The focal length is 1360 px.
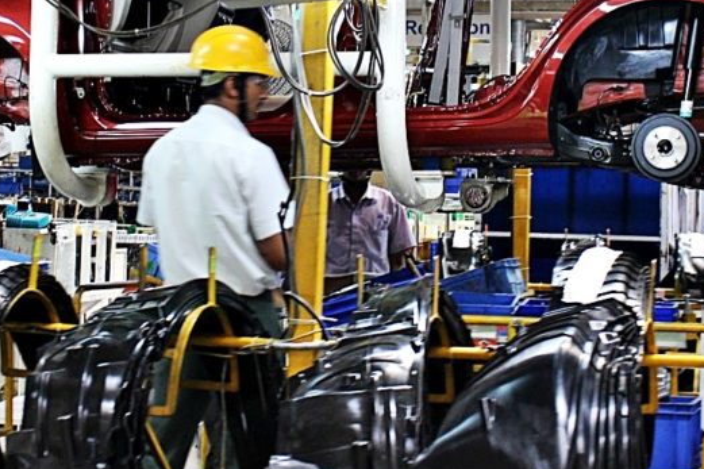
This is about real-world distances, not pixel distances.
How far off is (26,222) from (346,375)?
835 cm

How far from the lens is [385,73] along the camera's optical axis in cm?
558

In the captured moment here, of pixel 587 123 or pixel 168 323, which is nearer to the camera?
pixel 168 323

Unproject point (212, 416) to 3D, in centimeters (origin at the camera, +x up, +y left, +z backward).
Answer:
(-50, 39, -383)

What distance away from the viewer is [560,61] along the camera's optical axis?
5.67 metres

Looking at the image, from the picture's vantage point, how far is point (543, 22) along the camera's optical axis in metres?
14.7

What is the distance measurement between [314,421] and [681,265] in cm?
573

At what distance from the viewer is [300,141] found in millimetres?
5506

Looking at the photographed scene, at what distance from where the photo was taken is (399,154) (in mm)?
5634

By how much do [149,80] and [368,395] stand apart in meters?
4.16

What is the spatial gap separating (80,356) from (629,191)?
25.0ft

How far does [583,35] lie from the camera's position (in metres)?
5.63

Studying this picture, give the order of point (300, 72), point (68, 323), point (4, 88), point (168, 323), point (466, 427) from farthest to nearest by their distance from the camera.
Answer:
point (4, 88) → point (300, 72) → point (68, 323) → point (168, 323) → point (466, 427)

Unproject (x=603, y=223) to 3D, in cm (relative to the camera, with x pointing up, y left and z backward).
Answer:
(8, -189, -1024)

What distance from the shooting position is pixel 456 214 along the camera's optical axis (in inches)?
624

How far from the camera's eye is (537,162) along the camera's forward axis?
21.6ft

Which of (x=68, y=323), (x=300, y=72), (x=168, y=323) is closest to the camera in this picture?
(x=168, y=323)

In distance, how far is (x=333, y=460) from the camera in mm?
2768

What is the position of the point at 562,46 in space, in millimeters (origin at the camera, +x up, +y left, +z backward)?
(786, -884, -5650)

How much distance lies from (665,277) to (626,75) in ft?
10.4

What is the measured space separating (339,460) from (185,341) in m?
0.59
